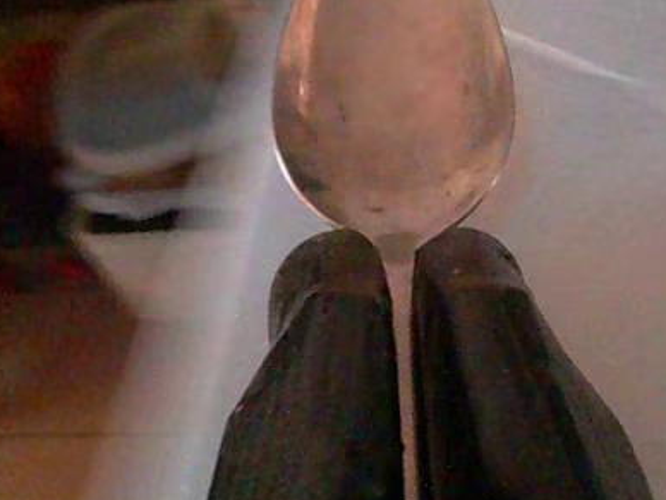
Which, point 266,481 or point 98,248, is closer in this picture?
point 266,481

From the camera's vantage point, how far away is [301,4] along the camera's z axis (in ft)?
0.383

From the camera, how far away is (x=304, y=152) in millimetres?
118

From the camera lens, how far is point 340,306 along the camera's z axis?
2.98 inches

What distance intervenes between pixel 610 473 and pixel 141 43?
41.90 inches

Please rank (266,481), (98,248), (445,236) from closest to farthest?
1. (266,481)
2. (445,236)
3. (98,248)

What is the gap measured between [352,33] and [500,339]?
6.7 cm

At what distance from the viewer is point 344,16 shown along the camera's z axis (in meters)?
0.117

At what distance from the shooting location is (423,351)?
0.081m

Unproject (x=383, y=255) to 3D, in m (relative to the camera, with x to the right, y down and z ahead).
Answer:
(0.009, 0.001, 0.117)

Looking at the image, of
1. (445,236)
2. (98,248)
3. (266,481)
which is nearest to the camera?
(266,481)

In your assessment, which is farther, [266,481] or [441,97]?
[441,97]

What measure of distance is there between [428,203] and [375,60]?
0.026m

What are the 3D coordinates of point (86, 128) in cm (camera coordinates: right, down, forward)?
(-32.6, -16.1, 91.3)

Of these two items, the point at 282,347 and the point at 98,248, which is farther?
the point at 98,248

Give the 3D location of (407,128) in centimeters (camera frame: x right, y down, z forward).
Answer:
(1.3, -2.1, 11.8)

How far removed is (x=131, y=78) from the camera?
97.0 cm

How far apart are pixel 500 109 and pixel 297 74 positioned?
0.036m

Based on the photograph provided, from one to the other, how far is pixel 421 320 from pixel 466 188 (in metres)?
0.040

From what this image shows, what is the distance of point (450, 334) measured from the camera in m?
0.074

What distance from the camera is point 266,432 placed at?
6.4 centimetres

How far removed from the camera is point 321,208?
0.390ft
